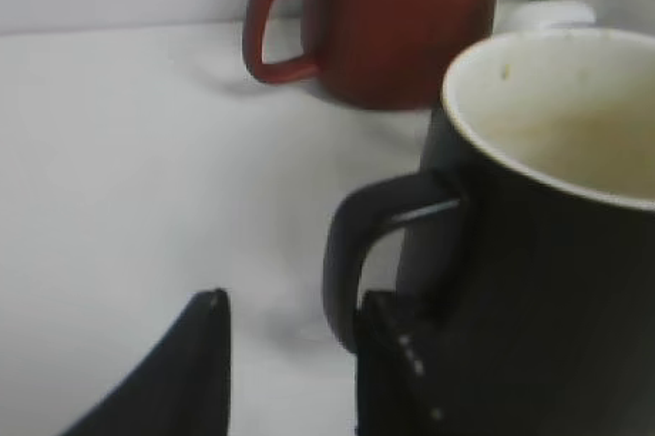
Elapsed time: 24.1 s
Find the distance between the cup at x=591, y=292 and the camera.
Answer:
Its depth is about 148 millimetres.
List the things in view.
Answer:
A black mug, a red mug, a white surface, a partly hidden white object and gripper jaws.
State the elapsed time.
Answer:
24.1 s
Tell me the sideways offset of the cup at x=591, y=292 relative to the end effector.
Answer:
Close to 63 millimetres right.
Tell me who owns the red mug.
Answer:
Can't tell from the photo.
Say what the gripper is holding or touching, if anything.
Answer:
The gripper's jaws are open near a mug's handle, but it's unclear whether they are touching it.
